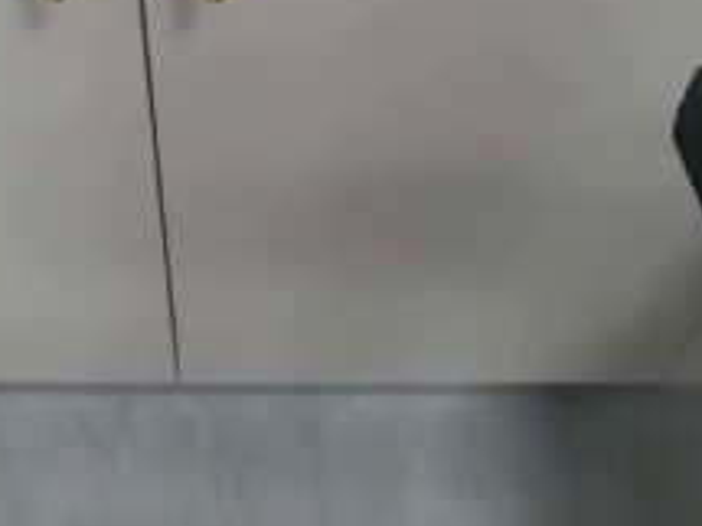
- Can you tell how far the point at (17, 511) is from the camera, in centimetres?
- That's 90.5 cm.
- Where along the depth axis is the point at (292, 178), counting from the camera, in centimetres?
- Depth: 67.6 cm.
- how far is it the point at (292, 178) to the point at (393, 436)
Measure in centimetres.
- About 37.9 cm.
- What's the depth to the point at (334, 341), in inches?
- It's about 33.3 in away.
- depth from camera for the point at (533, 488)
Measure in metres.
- Looks like 0.973 m.
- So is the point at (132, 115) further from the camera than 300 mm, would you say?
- Yes
